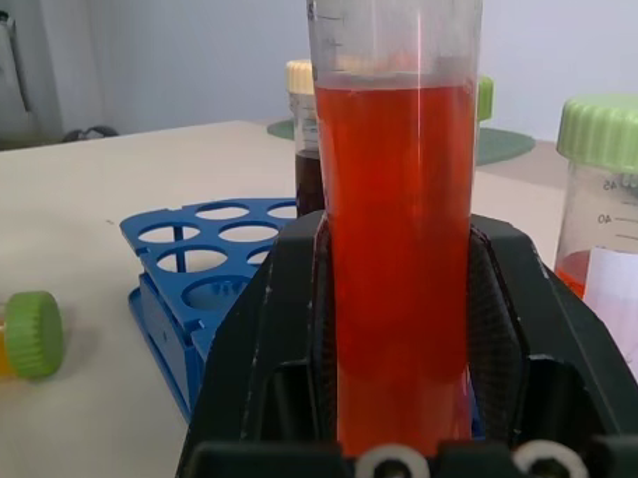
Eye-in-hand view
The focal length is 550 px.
camera range to pixel 593,201 - 10.8 cm
camera range to pixel 470,345 - 9.6 cm
camera range to pixel 42,295 - 22.9 cm
camera range to pixel 192,449 - 6.6 cm
camera range to pixel 125,361 - 23.8 cm
